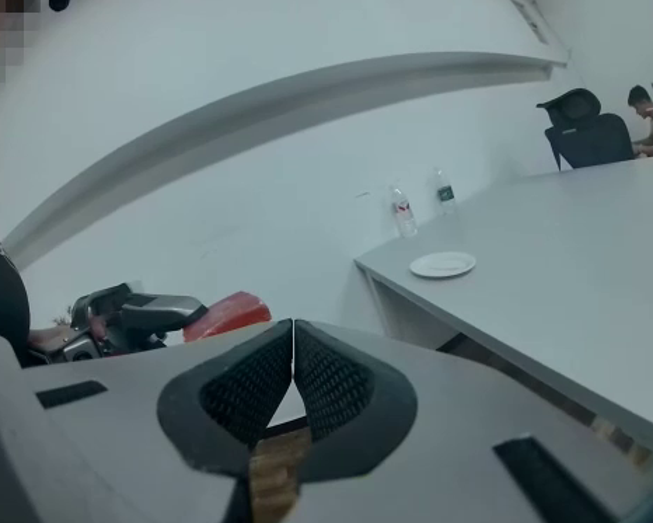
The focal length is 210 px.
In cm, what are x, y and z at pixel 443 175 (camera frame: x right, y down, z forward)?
(54.6, -36.7, 86.8)

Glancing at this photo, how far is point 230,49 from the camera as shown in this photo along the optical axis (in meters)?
0.464

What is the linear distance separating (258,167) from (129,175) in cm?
58.0

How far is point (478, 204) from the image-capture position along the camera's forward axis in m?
0.838

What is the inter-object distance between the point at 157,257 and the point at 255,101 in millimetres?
754

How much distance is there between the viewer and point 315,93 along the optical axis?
2.378 feet

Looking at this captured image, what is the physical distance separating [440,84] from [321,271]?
1171 millimetres

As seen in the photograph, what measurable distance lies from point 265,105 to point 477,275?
0.917m

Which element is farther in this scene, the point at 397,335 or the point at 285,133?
the point at 397,335

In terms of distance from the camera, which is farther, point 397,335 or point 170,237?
point 397,335

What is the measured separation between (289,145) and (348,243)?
470 millimetres

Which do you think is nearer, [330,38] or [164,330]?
[164,330]

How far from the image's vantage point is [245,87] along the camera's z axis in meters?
0.521

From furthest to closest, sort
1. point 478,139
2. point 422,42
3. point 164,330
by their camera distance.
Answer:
point 478,139
point 422,42
point 164,330

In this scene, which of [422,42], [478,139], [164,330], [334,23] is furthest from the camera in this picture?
[478,139]

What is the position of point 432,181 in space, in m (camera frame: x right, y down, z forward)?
(0.512, -0.359, 0.919)

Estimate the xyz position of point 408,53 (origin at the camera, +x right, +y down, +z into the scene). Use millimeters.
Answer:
(394, -859, 627)

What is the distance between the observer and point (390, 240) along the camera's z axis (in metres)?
0.915

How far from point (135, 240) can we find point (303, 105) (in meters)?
0.927

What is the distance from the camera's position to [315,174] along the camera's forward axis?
795mm

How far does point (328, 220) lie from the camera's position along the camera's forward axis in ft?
2.765

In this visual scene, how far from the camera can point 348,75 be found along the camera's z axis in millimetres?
679

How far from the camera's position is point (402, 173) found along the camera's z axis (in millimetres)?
878
